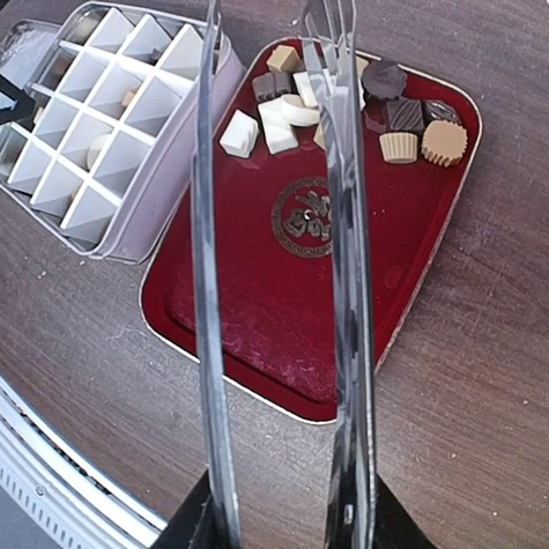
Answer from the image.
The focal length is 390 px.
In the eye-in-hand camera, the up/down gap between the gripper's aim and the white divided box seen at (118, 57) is 13.9 centimeters up.
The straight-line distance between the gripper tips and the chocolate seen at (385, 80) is 23.6 centimeters.
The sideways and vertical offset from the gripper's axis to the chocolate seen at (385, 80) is 6.4 centimeters to the right and 11.1 centimeters up.
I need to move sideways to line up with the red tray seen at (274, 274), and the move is 0.9 centimeters to the left.
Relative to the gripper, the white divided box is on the left.
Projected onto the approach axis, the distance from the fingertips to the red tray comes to 17.7 centimeters.
